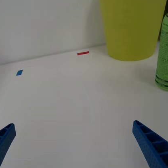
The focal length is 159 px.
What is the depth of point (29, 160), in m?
0.265
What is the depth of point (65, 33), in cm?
60.7
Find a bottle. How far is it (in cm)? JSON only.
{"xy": [165, 52], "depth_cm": 32.0}
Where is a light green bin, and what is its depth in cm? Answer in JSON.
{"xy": [132, 16], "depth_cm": 41.3}
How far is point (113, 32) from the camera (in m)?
0.469
